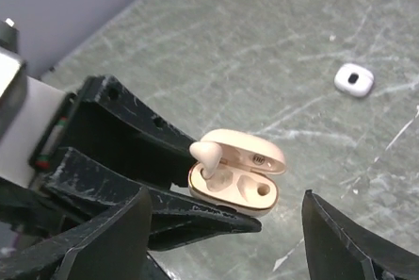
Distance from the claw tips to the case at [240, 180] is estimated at 3 in.
